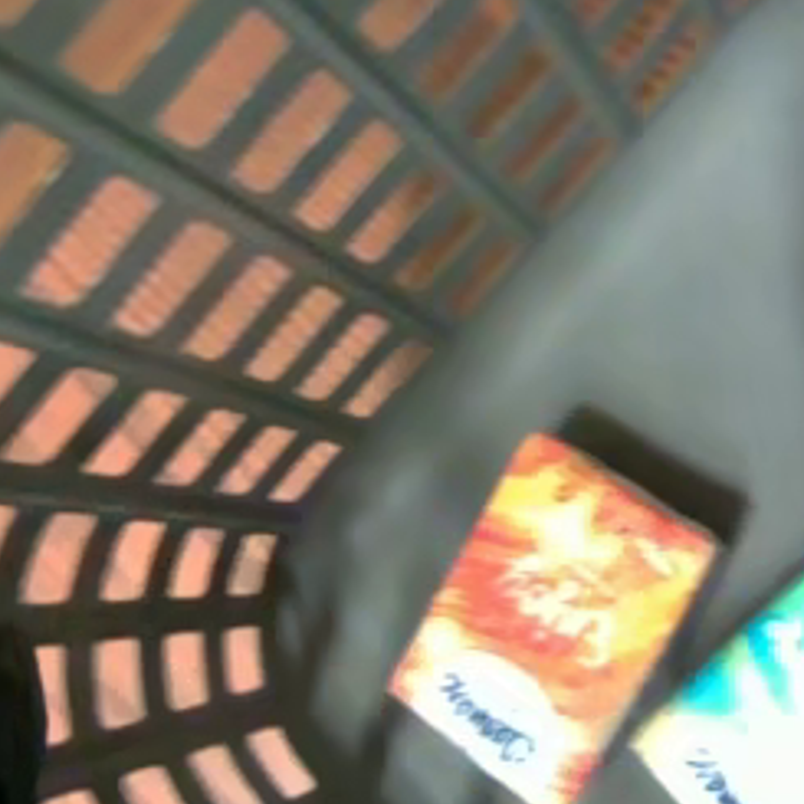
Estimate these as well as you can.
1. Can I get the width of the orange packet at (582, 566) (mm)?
51
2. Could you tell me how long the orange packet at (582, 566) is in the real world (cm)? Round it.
7
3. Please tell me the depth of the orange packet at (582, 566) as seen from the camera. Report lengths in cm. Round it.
25
